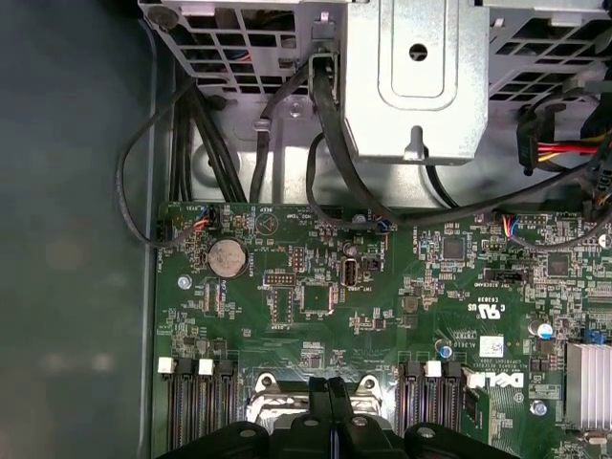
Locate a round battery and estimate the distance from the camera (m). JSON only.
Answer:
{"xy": [228, 256], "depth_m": 0.201}

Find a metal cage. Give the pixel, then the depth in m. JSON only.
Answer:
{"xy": [415, 76], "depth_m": 0.126}

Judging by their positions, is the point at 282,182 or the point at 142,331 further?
the point at 282,182

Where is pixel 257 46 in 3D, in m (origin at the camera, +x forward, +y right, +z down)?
(0.162, -0.021, -0.081)

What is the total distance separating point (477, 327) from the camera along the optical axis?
0.675 ft

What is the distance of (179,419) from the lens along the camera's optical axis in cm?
20.2

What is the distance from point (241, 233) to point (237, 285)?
2.8 centimetres

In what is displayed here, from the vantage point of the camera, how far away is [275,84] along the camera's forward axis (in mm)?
201

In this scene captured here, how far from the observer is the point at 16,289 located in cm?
11.2

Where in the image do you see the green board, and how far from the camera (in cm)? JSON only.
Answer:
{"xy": [316, 315], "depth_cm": 20.6}

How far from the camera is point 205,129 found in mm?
216

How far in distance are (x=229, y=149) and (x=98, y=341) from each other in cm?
12.5

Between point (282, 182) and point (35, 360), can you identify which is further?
point (282, 182)

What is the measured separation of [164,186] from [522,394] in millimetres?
230

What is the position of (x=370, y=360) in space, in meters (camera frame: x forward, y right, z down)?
(0.206, 0.035, 0.069)

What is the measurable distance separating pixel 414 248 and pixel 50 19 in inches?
7.23

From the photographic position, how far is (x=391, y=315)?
0.21m

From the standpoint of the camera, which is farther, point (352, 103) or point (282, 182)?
point (282, 182)

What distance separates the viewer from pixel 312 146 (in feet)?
0.70

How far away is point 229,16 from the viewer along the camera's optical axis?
14.0 cm
